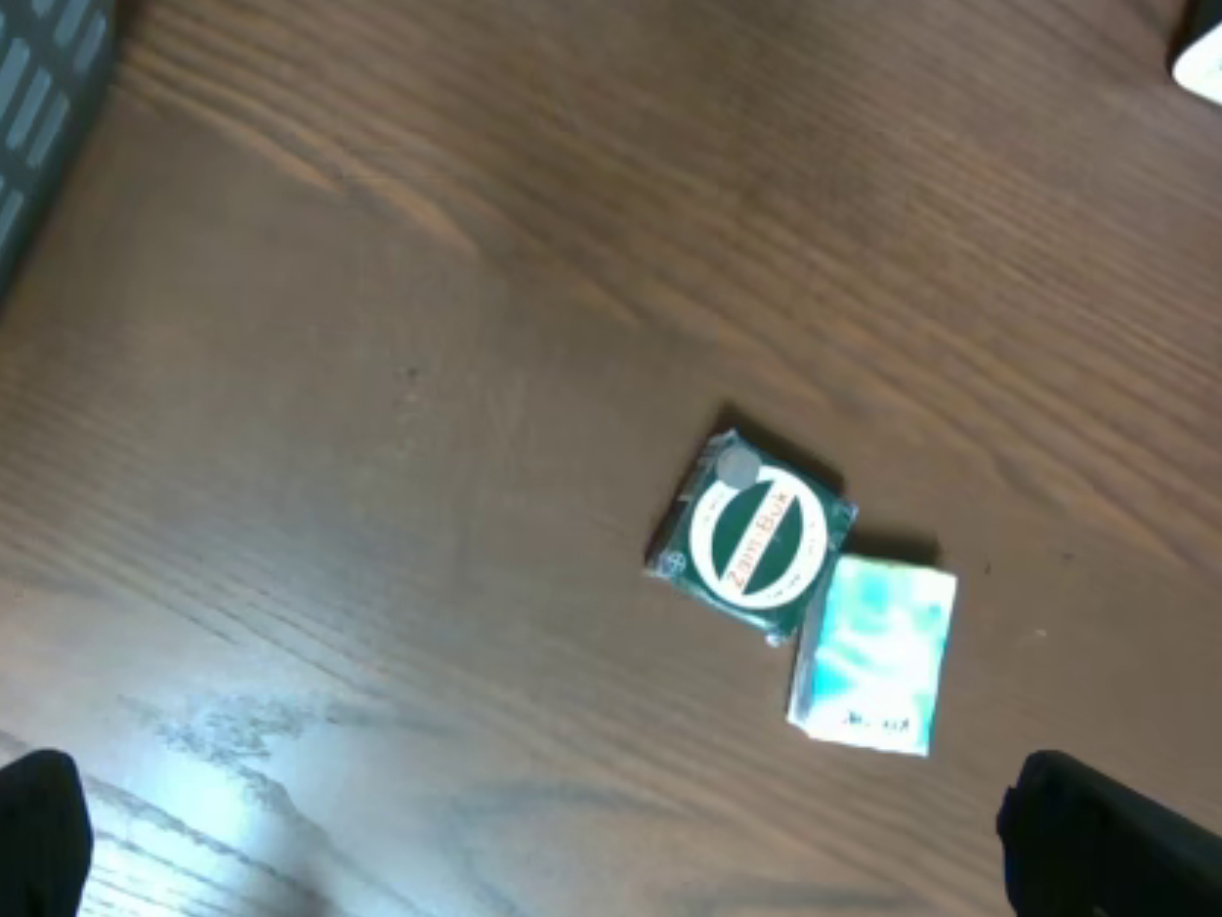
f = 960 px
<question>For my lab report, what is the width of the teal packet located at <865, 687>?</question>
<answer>0.056 m.</answer>
